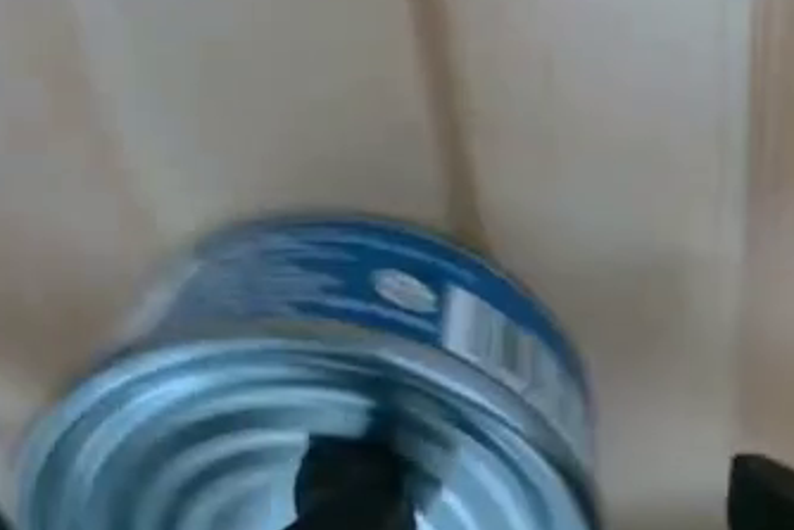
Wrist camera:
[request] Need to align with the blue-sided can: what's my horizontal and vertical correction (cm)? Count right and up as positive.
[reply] -3.2, 2.8
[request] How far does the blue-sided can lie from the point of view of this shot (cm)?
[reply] 9.1
